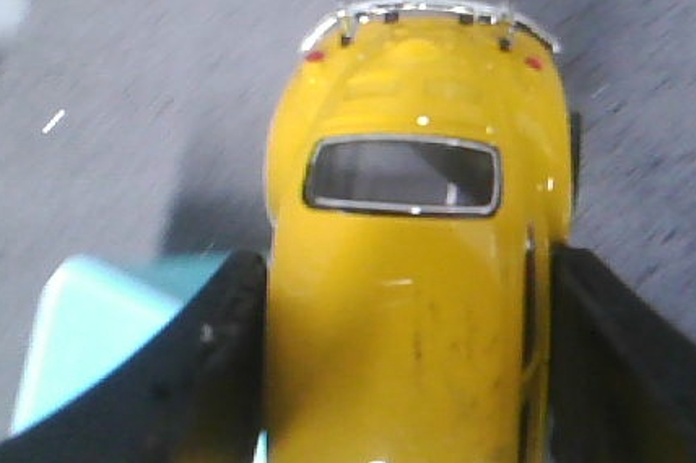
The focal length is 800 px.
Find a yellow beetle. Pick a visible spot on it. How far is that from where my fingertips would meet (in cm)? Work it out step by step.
Where the fingertips would meet: at (406, 349), depth ≈ 11.6 cm
Yellow beetle: at (420, 179), depth ≈ 9.8 cm
Forward = object depth - fingertip depth = 9.8 - 11.6 = -1.8 cm
Right of the fingertips ≈ 0.2 cm
Down from the fingertips ≈ -2.6 cm
Total distance = sqrt(forward^2 + right^2 + down^2) = sqrt((-1.8)^2 + 0.2^2 + (-2.6)^2) = 3.2 cm
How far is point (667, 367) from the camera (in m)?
0.079
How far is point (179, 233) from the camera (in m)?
0.374
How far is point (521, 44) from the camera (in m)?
0.116
